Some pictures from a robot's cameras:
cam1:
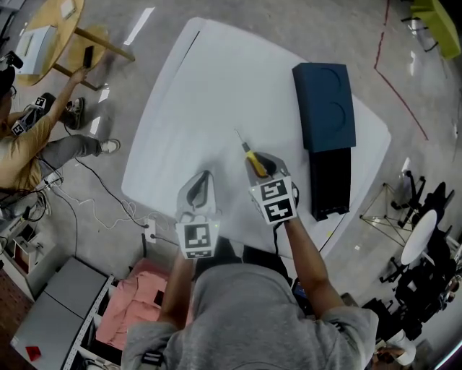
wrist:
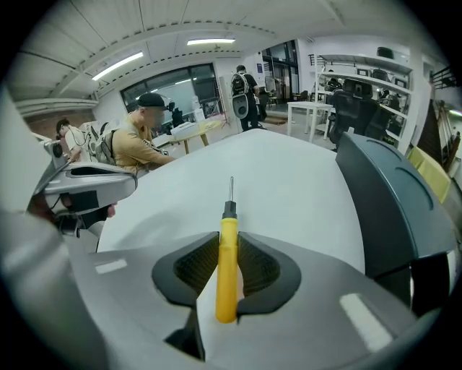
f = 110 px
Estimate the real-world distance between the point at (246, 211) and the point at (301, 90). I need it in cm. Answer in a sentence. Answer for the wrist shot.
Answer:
A straight line from the point at (246, 211) to the point at (301, 90) would be 893.0 centimeters long.
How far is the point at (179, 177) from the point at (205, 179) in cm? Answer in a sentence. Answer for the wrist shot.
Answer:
Measured in 3D, the distance from the point at (179, 177) to the point at (205, 179) is 7.9 centimeters.
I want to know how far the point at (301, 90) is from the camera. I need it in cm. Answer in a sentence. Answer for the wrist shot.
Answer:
Along the camera's viewing axis, the point at (301, 90) is 503.5 centimeters out.
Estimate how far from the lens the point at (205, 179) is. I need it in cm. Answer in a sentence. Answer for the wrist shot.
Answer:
In camera coordinates, the point at (205, 179) has a depth of 24.1 centimeters.
